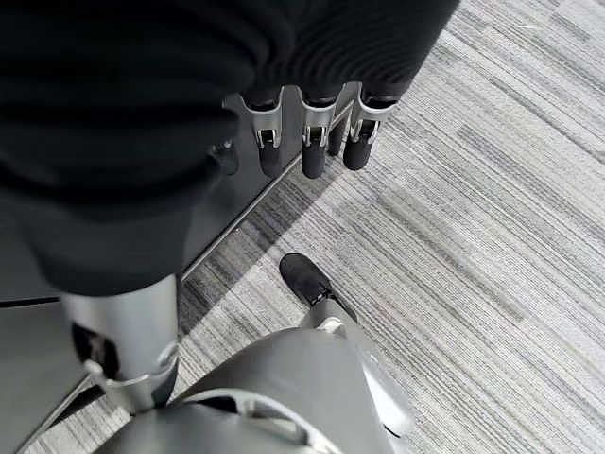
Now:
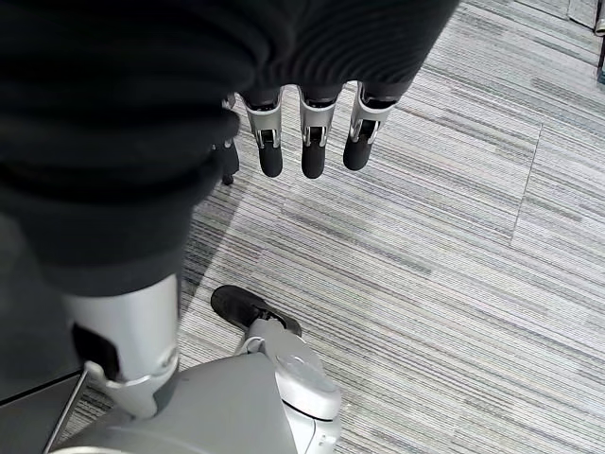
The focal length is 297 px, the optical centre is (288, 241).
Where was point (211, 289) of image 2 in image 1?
[283, 252]
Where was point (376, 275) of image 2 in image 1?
[457, 301]
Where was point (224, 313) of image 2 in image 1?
[289, 281]
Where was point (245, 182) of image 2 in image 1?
hidden
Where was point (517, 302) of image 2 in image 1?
out of view
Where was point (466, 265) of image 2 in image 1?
[567, 327]
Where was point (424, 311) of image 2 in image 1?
[498, 358]
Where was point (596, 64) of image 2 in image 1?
out of view
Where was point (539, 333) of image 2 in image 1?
out of view
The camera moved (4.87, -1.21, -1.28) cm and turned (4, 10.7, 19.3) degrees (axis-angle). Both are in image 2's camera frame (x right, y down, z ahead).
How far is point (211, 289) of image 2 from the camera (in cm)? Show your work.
Same point in image 1: (283, 252)
Lens distortion: small
With the camera's turn undone = (283, 252) rotated by (-4, -10.7, -19.3) degrees = (235, 283)
Parallax in x = 235 - 211 = 24 px
Pixels from centre = 235 - 288 = -53 px
Depth = (focal length * move right - pixels from centre * move ahead) / parallax = (297 * 4.87 - (-53) * (-1.28)) / 24 = (1446.39 - 67.84) / 24 = 1378.55 / 24 = 57.4 cm
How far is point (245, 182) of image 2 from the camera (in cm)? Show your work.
Same point in image 1: hidden, so can't triangulate
Depth ~ 62.8 cm
